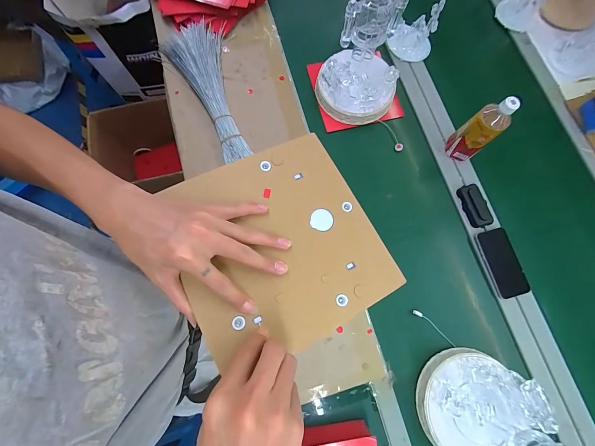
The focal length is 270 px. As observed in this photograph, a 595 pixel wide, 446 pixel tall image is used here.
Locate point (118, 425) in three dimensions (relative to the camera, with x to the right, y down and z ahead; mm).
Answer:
(-140, 159, 209)

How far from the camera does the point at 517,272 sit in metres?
0.63

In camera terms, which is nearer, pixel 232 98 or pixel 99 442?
pixel 99 442

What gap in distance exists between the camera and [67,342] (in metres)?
0.18

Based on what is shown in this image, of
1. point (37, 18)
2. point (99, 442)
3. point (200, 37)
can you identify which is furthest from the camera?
point (37, 18)

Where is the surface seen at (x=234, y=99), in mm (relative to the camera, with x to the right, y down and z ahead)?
(-182, -359, 774)

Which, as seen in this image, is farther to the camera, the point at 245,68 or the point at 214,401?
the point at 245,68

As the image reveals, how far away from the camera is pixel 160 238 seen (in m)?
0.23

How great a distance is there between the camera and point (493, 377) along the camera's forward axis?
1.623 feet

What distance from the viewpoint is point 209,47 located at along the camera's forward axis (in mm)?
730

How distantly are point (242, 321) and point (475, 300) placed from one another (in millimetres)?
757

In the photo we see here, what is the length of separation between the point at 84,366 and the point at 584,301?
1.05 m

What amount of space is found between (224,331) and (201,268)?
75mm

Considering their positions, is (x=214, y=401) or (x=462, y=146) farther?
(x=462, y=146)

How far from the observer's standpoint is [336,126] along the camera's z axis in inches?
28.00

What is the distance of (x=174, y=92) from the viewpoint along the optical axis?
2.353ft

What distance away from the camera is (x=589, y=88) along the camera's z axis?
30.27 inches

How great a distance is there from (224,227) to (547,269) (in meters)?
0.94

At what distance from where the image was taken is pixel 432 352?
59.8cm

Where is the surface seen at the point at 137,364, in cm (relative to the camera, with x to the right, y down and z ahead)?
(-14.2, 12.5, 23.7)

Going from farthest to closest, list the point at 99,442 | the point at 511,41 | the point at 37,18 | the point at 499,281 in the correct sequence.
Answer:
the point at 37,18
the point at 511,41
the point at 499,281
the point at 99,442

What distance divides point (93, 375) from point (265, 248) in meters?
0.17

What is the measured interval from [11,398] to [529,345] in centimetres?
81.2
